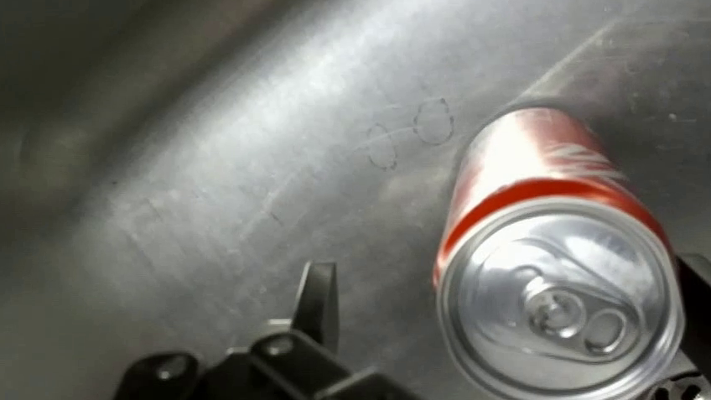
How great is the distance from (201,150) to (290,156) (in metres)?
0.036

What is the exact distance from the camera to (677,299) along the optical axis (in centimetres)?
12.6

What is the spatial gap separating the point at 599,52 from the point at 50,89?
0.191 metres

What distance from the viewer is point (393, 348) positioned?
25.1 cm

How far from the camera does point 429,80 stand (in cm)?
22.3

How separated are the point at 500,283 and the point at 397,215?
10.7 centimetres

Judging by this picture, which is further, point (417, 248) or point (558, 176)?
point (417, 248)

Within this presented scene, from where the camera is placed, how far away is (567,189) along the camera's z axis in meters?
0.127

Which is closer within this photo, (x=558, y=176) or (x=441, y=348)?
(x=558, y=176)

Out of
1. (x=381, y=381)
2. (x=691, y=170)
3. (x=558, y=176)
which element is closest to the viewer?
(x=381, y=381)

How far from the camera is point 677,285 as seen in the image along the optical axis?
0.126m

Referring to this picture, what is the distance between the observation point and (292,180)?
243mm

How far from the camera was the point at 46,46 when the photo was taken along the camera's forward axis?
197mm

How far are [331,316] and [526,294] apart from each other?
4.4 cm

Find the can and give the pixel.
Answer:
[540, 156]

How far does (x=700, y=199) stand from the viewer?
211mm

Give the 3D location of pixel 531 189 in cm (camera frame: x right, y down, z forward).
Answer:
(3.8, -0.2, 13.0)

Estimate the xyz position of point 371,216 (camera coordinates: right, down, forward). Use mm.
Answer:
(6, 7, 240)
